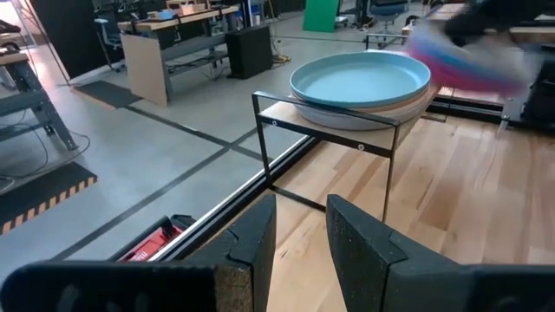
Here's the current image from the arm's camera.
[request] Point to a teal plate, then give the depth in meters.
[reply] <360, 80>, 0.42 metres
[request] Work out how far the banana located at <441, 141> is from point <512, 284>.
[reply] There isn't a banana in this view.
